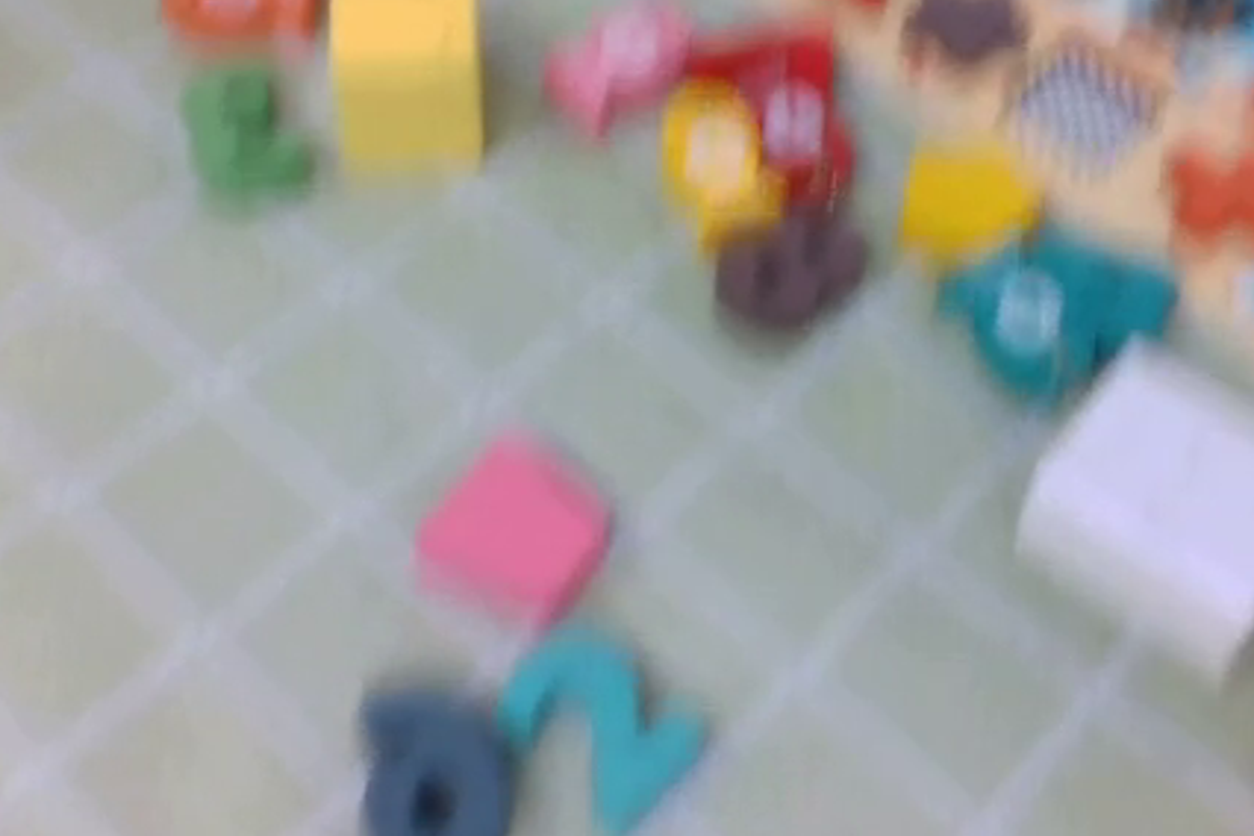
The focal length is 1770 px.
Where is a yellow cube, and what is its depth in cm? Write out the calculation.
Pixel: (401, 13)
Opposite edges: (331, 66), (478, 66)
Span in the image = 478 - 331 = 147 px
Real span ≈ 3.5 cm
Distance = focal length · real span / span in the image = 1770 · 3.5 / 147 = 42.1 cm
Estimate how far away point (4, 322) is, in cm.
41.2
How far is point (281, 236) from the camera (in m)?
0.430
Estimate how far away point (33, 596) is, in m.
0.371
